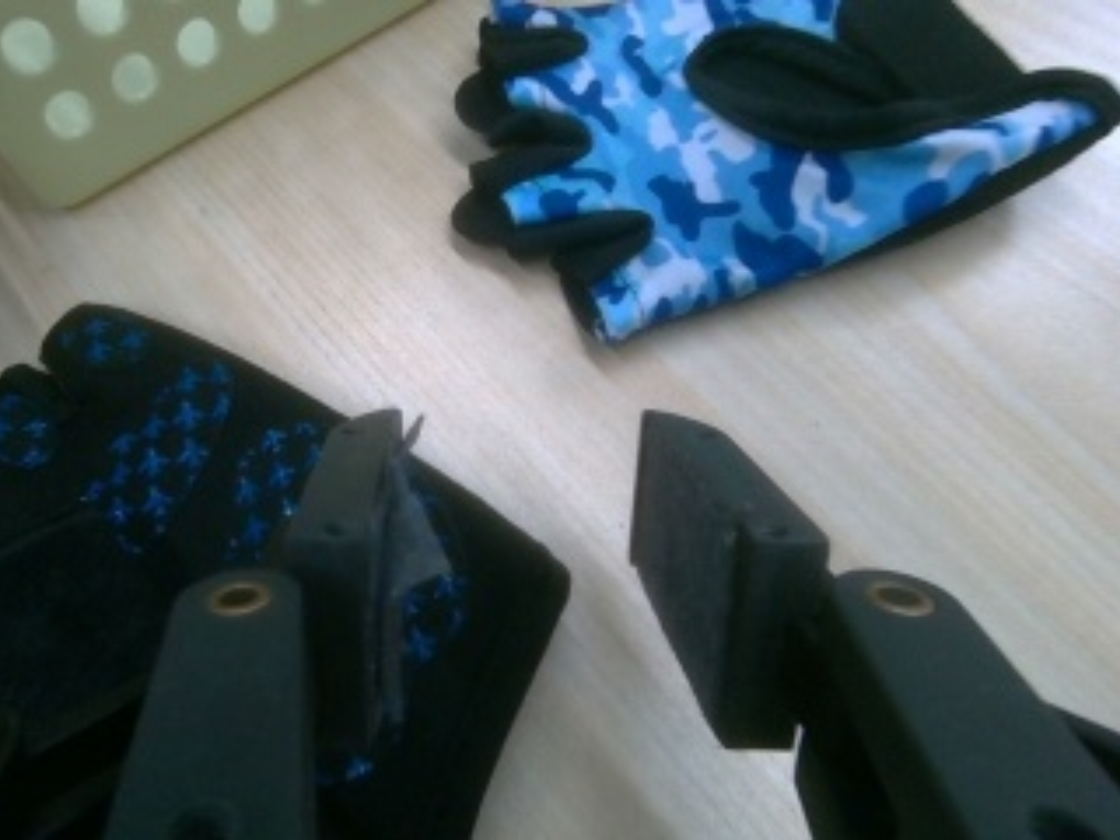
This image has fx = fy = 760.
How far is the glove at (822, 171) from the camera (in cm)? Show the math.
Actual size ≈ 11.3 cm
Edges: (474, 171), (1051, 171)
Size in pixels = 1051 - 474 = 577 px
Depth = focal length * actual size / size in pixels = 760 * 11.3 / 577 = 14.9 cm
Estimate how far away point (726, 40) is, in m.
0.173
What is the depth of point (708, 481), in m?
0.080
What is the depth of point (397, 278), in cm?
15.8
